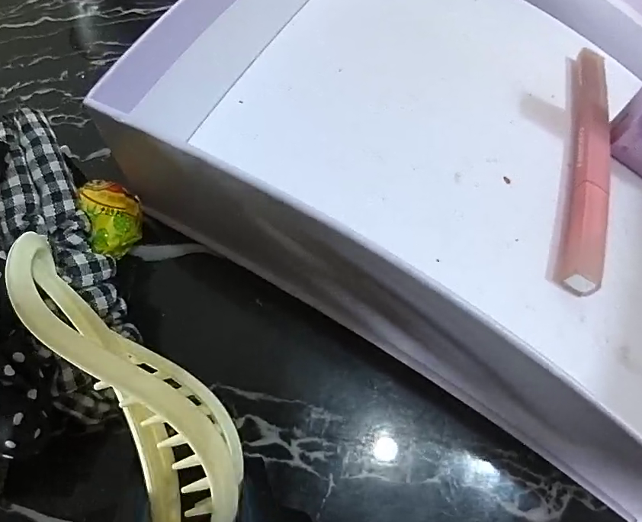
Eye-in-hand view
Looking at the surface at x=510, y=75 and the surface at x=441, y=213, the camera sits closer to the surface at x=441, y=213.
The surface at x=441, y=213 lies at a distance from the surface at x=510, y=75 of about 3.5 inches.
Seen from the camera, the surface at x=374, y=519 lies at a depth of 4.9 inches.
